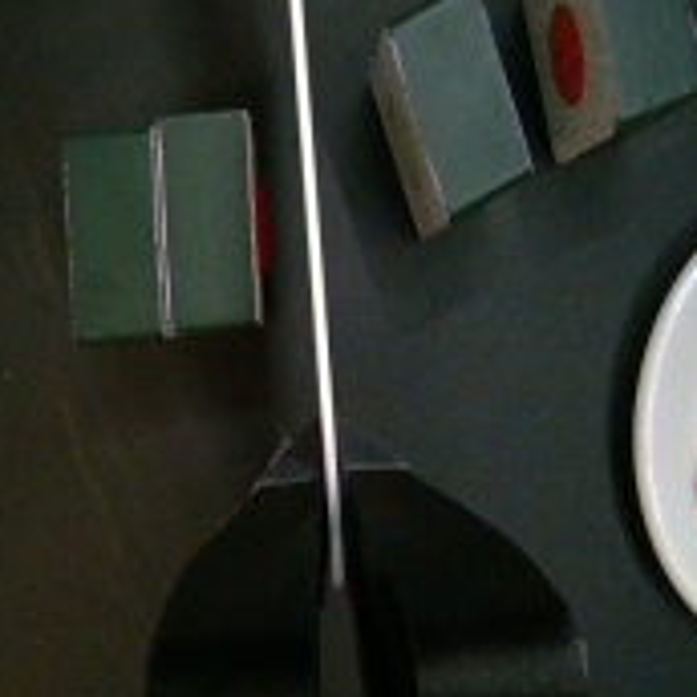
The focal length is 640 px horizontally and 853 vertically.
pixel (318, 79) camera depth: 18.8 cm
depth to pixel (62, 378): 18.4 cm
measured depth of pixel (26, 395): 18.3 cm
